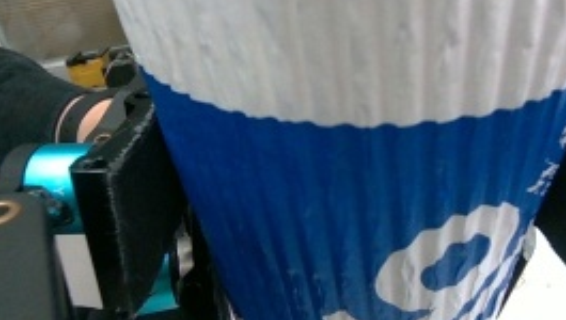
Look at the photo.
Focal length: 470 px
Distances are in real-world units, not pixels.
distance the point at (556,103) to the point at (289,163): 37 mm
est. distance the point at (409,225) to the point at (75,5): 2641 mm
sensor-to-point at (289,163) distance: 61 mm
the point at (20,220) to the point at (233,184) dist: 31 mm
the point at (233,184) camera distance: 73 mm
